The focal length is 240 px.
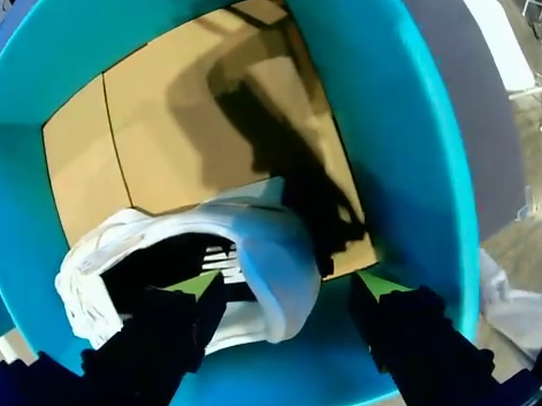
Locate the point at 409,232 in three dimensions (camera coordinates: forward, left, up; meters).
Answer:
(0.115, -0.073, -0.018)

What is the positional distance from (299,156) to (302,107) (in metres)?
0.042

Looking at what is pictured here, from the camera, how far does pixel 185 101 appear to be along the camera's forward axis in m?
0.199

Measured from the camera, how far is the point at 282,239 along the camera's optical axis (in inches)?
4.56

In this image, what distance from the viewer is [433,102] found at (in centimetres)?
5.9

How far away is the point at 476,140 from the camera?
0.602 ft

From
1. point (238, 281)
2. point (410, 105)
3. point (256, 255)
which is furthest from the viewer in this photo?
point (238, 281)

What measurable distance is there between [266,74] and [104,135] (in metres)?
0.184

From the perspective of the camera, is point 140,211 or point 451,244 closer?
point 451,244

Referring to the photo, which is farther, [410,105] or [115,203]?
[115,203]

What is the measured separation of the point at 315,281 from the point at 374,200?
0.254ft

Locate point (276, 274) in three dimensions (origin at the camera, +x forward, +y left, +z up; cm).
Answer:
(9.6, -0.2, -2.9)

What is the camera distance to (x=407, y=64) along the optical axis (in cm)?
6.1

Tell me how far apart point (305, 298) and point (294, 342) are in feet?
0.223

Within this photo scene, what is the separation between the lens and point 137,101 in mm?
203

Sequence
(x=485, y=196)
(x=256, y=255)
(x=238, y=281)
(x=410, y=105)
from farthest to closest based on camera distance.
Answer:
1. (x=485, y=196)
2. (x=238, y=281)
3. (x=256, y=255)
4. (x=410, y=105)

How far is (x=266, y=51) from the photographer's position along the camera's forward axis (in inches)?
7.27

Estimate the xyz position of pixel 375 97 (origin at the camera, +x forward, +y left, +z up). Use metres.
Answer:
(0.098, -0.048, 0.049)

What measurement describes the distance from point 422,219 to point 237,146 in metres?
0.154

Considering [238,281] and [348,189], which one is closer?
[238,281]

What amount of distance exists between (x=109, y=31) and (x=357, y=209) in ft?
0.927

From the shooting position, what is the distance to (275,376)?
11.7cm

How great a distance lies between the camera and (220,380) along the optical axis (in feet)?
0.404
